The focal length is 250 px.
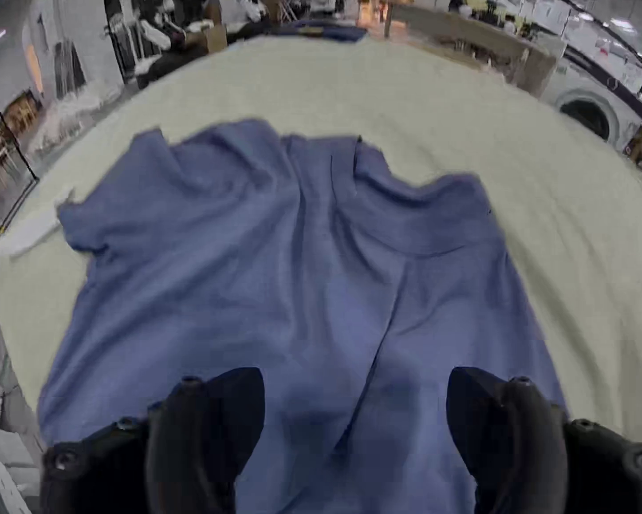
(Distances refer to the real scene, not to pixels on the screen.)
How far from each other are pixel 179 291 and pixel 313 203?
4.55 inches

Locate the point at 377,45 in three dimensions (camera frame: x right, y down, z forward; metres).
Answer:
(0.135, -0.587, 0.525)

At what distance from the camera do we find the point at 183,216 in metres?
0.181

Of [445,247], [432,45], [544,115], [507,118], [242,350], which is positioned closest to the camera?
[242,350]

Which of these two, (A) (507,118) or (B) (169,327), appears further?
(A) (507,118)

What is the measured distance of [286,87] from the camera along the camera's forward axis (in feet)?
1.028

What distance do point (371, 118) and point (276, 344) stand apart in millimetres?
259

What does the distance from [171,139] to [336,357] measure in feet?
0.971

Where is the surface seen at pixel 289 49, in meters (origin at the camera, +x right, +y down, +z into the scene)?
(-0.087, -0.466, 0.446)

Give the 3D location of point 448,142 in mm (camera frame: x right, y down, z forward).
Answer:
(143, -132, 245)

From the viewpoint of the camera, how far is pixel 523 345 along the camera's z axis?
0.129m

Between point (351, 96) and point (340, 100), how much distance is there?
23 mm

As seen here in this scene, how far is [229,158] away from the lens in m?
0.207

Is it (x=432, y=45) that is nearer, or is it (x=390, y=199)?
(x=390, y=199)

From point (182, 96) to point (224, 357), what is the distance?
1.331 ft

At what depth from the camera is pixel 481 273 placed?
0.522 feet

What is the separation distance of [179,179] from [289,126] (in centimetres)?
12.9

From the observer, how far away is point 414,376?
12.8 cm

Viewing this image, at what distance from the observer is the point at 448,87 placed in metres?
0.367

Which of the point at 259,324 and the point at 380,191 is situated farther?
the point at 380,191

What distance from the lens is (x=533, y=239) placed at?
175mm

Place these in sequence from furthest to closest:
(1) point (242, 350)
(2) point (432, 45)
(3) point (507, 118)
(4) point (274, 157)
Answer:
1. (2) point (432, 45)
2. (3) point (507, 118)
3. (4) point (274, 157)
4. (1) point (242, 350)

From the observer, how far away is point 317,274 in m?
0.165
